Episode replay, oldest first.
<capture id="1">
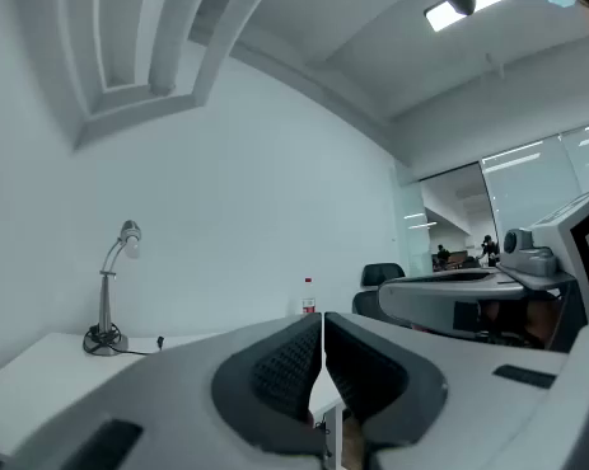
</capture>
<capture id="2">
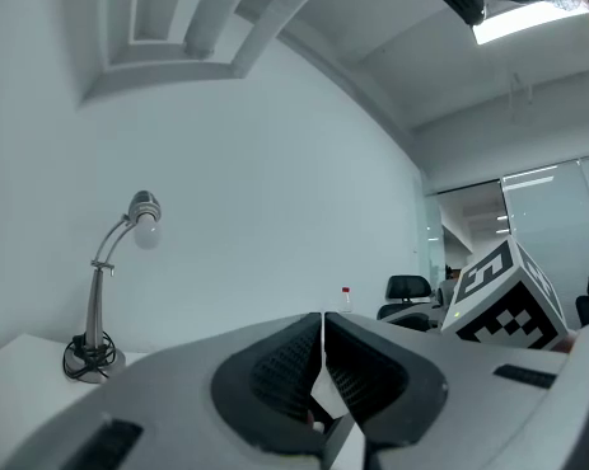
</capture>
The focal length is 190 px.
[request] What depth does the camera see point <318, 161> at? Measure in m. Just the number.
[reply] 1.0
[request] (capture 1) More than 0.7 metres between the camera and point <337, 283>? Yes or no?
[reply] Yes.
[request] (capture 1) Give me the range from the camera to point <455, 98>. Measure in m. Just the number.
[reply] 1.7
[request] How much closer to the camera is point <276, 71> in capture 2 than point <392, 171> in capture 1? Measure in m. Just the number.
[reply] 1.1
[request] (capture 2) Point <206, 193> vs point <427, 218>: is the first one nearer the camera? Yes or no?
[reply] Yes.
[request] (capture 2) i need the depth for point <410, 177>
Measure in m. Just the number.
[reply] 1.7
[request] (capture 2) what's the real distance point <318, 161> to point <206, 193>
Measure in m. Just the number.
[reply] 0.6
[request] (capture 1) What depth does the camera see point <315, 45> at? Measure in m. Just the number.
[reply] 1.4
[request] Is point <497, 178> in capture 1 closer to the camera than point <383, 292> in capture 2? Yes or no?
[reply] No.
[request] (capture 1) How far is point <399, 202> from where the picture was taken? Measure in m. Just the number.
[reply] 1.9
